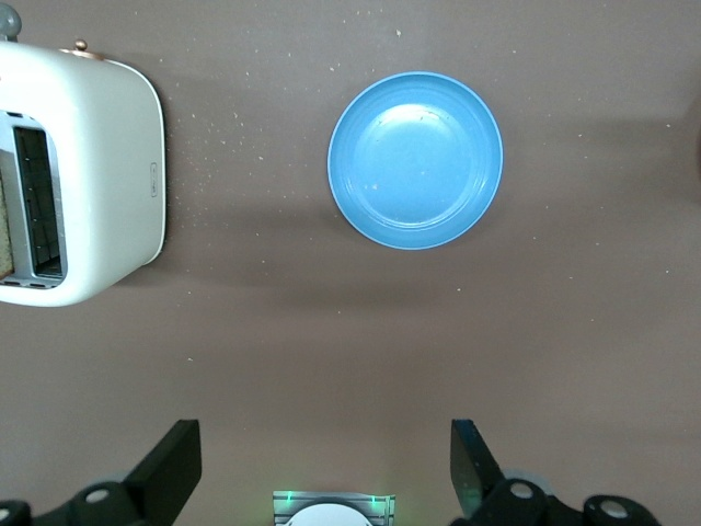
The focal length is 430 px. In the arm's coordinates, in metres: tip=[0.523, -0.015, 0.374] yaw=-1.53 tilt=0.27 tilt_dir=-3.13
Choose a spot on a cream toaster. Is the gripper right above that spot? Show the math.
Cream toaster: at (99, 175)
Spot straight below the gripper: (347, 213)
Gap right in the image ≈ -0.210 m
Gap up in the image ≈ 0.067 m
Image right, in the arm's axes = (cos(yaw), sin(yaw)) = (cos(-1.53), sin(-1.53)) = (0.041, -0.999)
Image up, in the arm's axes = (-sin(yaw), cos(yaw)) = (0.999, 0.041)
Move = gap right × image right + gap up × image up = -0.210 × (0.041, -0.999) + 0.067 × (0.999, 0.041) = (0.058, 0.213) m
Target = tip + move = (0.523, -0.015) + (0.058, 0.213) = (0.581, 0.198) m
Distance to move = √(0.058² + 0.213²) = 0.221 m
Lined up (within 0.02 m)? 0.221 ≥ 0.02, so no
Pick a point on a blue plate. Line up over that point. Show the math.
Blue plate: at (415, 160)
Spot straight below the gripper: (347, 213)
Gap right in the image ≈ 0.081 m
Gap up in the image ≈ 0.057 m
Image right, in the arm's axes = (cos(yaw), sin(yaw)) = (cos(-1.53), sin(-1.53)) = (0.041, -0.999)
Image up, in the arm's axes = (-sin(yaw), cos(yaw)) = (0.999, 0.041)
Move = gap right × image right + gap up × image up = 0.081 × (0.041, -0.999) + 0.057 × (0.999, 0.041) = (0.060, -0.079) m
Target = tip + move = (0.523, -0.015) + (0.060, -0.079) = (0.583, -0.094) m
Distance to move = √(0.060² + (-0.079)²) = 0.099 m
Lined up before the move (within 0.02 m)? 0.099 ≥ 0.02, so no
